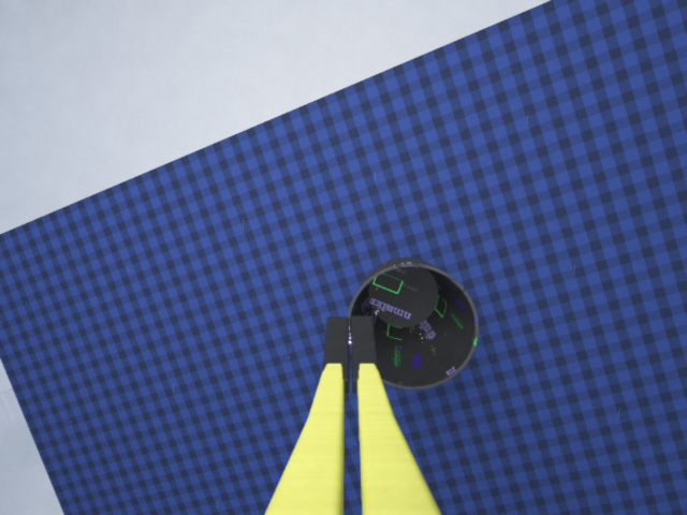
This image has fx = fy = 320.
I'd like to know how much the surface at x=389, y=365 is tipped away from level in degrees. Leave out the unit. 89
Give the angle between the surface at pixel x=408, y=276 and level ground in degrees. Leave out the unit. 0
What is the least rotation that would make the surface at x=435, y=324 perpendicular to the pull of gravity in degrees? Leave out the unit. 84
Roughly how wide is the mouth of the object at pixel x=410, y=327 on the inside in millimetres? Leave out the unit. 85
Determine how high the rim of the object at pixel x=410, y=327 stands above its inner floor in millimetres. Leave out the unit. 112
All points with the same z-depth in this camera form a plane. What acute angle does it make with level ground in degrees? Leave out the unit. 9
